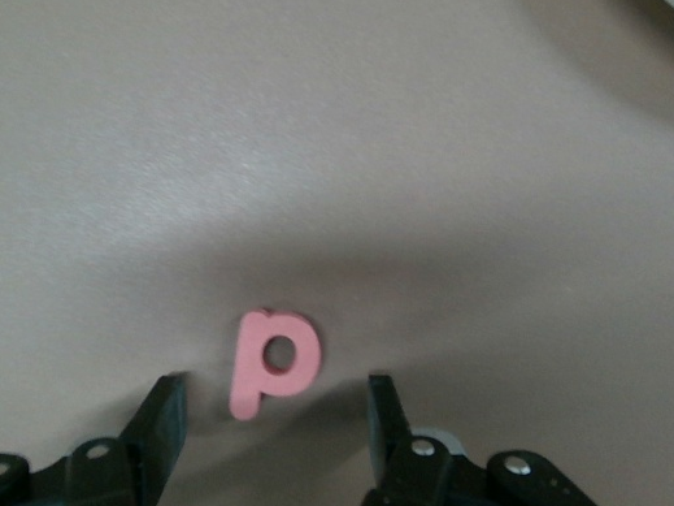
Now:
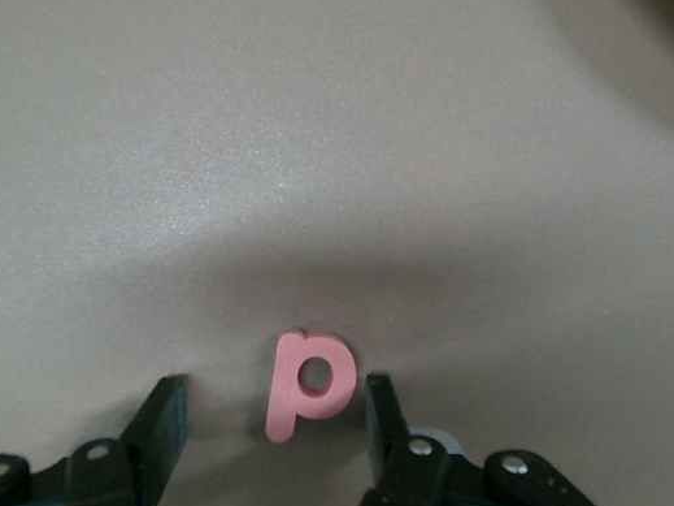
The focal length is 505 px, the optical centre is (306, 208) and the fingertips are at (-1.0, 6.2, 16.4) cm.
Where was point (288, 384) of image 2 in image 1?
[252, 362]
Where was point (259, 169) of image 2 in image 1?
[222, 150]
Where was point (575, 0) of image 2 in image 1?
out of view
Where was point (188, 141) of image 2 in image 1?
[153, 122]
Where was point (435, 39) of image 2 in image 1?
[411, 34]
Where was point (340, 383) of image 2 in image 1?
[304, 361]
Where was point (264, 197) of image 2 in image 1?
[230, 178]
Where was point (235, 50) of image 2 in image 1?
[200, 31]
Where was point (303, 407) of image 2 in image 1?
[267, 385]
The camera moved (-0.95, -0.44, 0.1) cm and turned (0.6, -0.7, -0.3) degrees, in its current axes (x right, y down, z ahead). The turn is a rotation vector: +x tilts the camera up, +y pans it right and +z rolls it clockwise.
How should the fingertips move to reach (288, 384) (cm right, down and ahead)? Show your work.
Same point in image 1: (252, 362)
Lens distortion: small
Without the rotation = (252, 362) rotated by (-0.6, 0.7, 0.3) degrees = (257, 367)
Disparity in x = 257 - 288 = -31 px
Pixels from centre = 257 - 306 = -49 px
Depth = (focal length * move right - pixels from centre * move ahead) / disparity = (505 * (-0.95) - (-49) * 0.1) / (-31) = (-479.75 - (-4.9)) / (-31) = -474.85 / (-31) = 15.3 cm
Right of the camera = (x - centre x) * depth / focal length = (288 - 306) * 15.3 / 505 = -0.5 cm
Down from the camera = (y - centre y) * depth / focal length = (384 - 208) * 15.3 / 505 = 5.3 cm
Offset = (right, down, depth) - fingertips = (-0.5, 5.3, 15.3) - (-1.0, 6.2, 16.4) = (0.5, -0.9, -1.1) cm
Between the fingers? yes
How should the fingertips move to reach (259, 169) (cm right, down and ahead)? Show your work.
Same point in image 1: (222, 150)
Lens distortion: small
Without the rotation = (222, 150) rotated by (-0.6, 0.7, 0.3) degrees = (229, 155)
Disparity in x = 229 - 259 = -30 px
Pixels from centre = 229 - 306 = -77 px
Depth = (focal length * move right - pixels from centre * move ahead) / disparity = (505 * (-0.95) - (-77) * 0.1) / (-30) = (-479.75 - (-7.7)) / (-30) = -472.05 / (-30) = 15.7 cm
Right of the camera = (x - centre x) * depth / focal length = (259 - 306) * 15.7 / 505 = -1.5 cm
Down from the camera = (y - centre y) * depth / focal length = (169 - 208) * 15.7 / 505 = -1.2 cm
Offset = (right, down, depth) - fingertips = (-1.5, -1.2, 15.7) - (-1.0, 6.2, 16.4) = (-0.5, -7.4, -0.7) cm
Between the fingers? no
